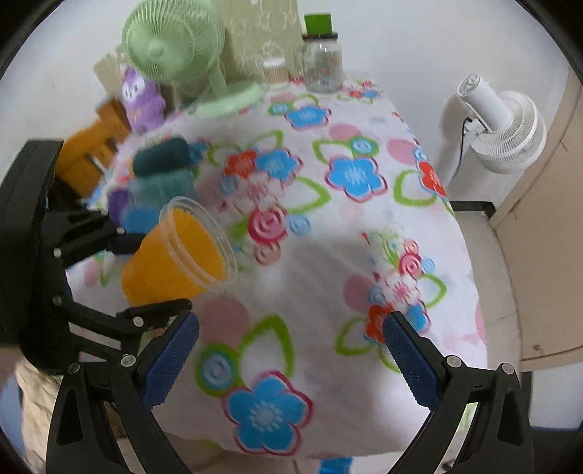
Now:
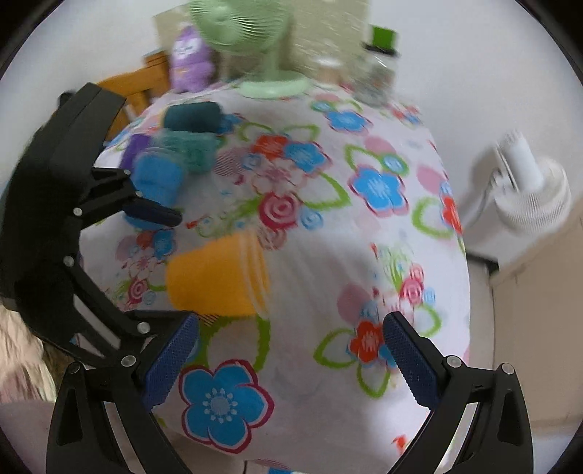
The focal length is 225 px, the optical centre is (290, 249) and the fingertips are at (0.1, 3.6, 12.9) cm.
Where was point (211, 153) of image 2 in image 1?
[189, 188]
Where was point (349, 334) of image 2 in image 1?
[363, 321]
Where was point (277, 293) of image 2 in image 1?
[287, 303]
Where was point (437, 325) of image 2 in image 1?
[443, 289]
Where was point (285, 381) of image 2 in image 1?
[316, 380]
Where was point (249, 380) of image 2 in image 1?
[285, 387]
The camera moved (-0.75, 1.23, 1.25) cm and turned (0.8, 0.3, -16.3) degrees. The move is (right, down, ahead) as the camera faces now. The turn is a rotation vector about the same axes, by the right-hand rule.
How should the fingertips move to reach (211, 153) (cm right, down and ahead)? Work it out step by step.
Same point in image 1: (189, 188)
Lens distortion: too large to triangulate
Estimated depth ≈ 25.1 cm
Right of the camera ≈ -9.8 cm
Down from the camera ≈ -12.0 cm
Offset = (right, down, depth) − fingertips = (-9.8, -12.0, 25.1) − (0.1, 3.6, 12.9) = (-9.9, -15.6, 12.2) cm
Between the fingers? no
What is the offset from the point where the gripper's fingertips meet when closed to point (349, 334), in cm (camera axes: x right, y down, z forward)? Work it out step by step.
Same point in image 1: (363, 321)
Lens distortion: too large to triangulate
Estimated depth ≈ 18.2 cm
Right of the camera ≈ 5.2 cm
Down from the camera ≈ 7.5 cm
Offset = (right, down, depth) − fingertips = (5.2, 7.5, 18.2) − (0.1, 3.6, 12.9) = (5.1, 3.9, 5.3) cm
Between the fingers? no
